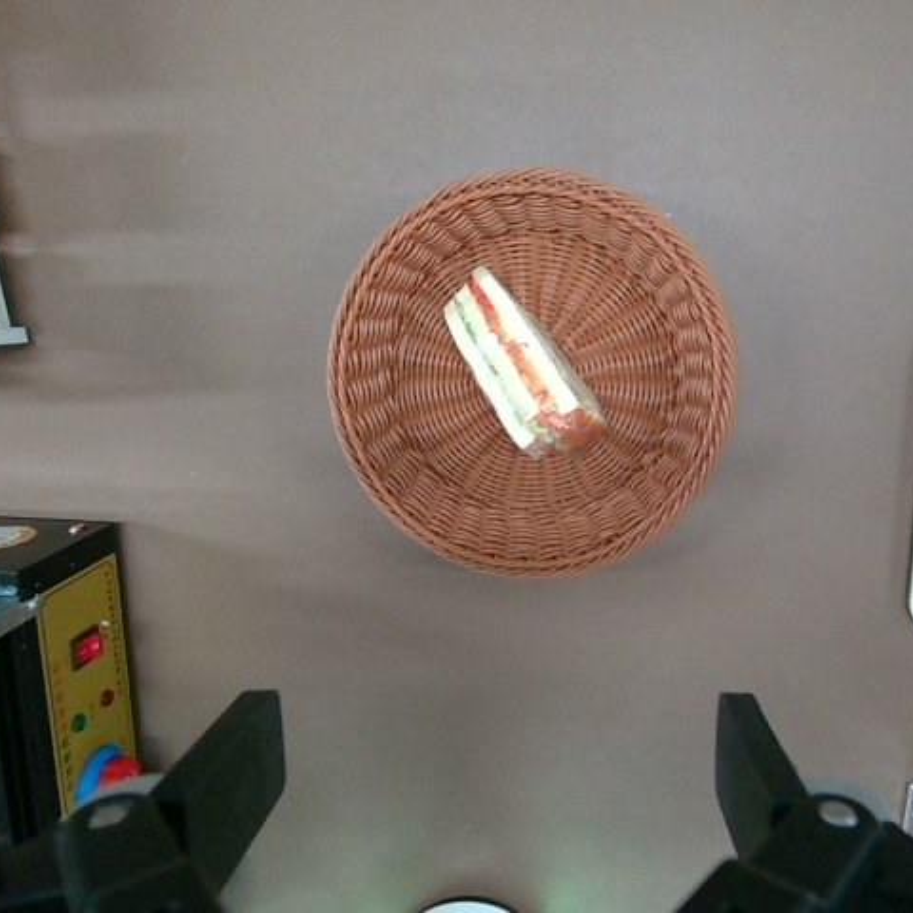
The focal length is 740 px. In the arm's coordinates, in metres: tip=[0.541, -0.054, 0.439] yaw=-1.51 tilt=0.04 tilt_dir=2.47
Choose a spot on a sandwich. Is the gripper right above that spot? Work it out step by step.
Sandwich: pixel (541, 398)
Where the gripper would land: (552, 451)
Error right in the image: about -0.007 m
Error up in the image: about 0.034 m
Image right, in the arm's axes = (cos(yaw), sin(yaw)) = (cos(-1.51), sin(-1.51)) = (0.061, -0.998)
Image up, in the arm's axes = (-sin(yaw), cos(yaw)) = (0.998, 0.061)
Move = error right * image right + error up * image up = -0.007 * (0.061, -0.998) + 0.034 * (0.998, 0.061) = (0.034, 0.009) m
Goal = tip + move = (0.541, -0.054) + (0.034, 0.009) = (0.575, -0.045) m
Distance to move = sqrt(0.034^2 + 0.009^2) = 0.035 m
Lined up (within 0.02 m)? 0.035 >= 0.02, so no
